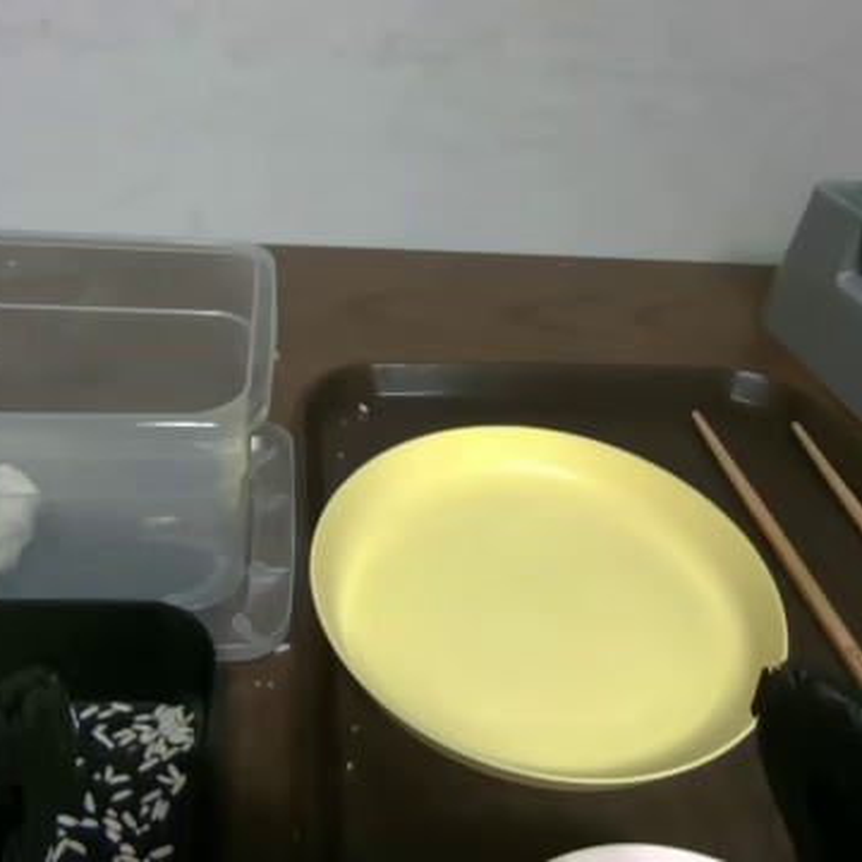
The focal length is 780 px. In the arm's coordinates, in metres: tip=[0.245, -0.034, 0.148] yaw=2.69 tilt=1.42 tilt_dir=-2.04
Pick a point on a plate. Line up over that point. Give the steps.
Plate: at (547, 595)
Where the gripper would land: below the image
Error right in the image ≈ 0.074 m
Error up in the image ≈ 0.166 m
Image right, in the arm's axes = (cos(yaw), sin(yaw)) = (cos(2.69), sin(2.69)) = (-0.900, 0.436)
Image up, in the arm's axes = (-sin(yaw), cos(yaw)) = (-0.436, -0.900)
Move = error right × image right + error up × image up = 0.074 × (-0.900, 0.436) + 0.166 × (-0.436, -0.900) = (-0.139, -0.117) m
Goal = tip + move = (0.245, -0.034) + (-0.139, -0.117) = (0.106, -0.151) m
Length of the move = √((-0.139)² + (-0.117)²) = 0.182 m
Already lined up (within 0.02 m)? 0.182 ≥ 0.02, so no
